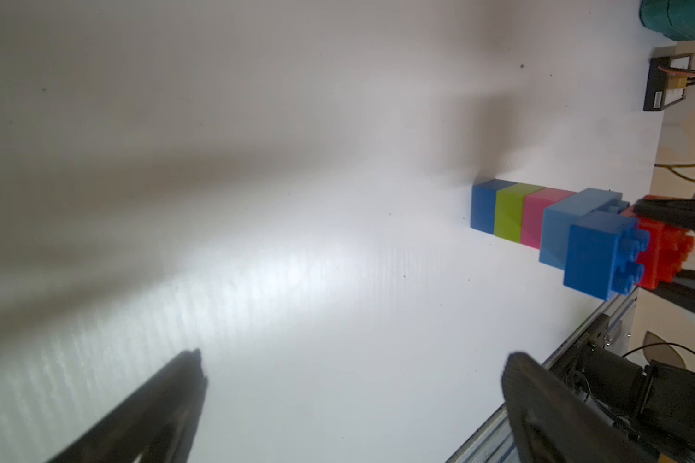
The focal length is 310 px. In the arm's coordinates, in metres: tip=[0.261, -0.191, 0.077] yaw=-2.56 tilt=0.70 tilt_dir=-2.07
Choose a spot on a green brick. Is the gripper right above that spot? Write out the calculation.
Green brick: pixel (510, 197)
Spot straight below the gripper: (272, 287)
Gap right in the picture ≈ 0.154 m
Gap up in the picture ≈ 0.029 m
Picture right, in the arm's axes = (cos(yaw), sin(yaw)) = (cos(-2.56), sin(-2.56)) = (-0.836, -0.549)
Picture up, in the arm's axes = (-sin(yaw), cos(yaw)) = (0.549, -0.836)
Move = gap right × picture right + gap up × picture up = 0.154 × (-0.836, -0.549) + 0.029 × (0.549, -0.836) = (-0.113, -0.109) m
Goal = tip + move = (0.261, -0.191) + (-0.113, -0.109) = (0.148, -0.300) m
Length of the move = √((-0.113)² + (-0.109)²) = 0.157 m
Lined up (within 0.02 m)? 0.157 ≥ 0.02, so no
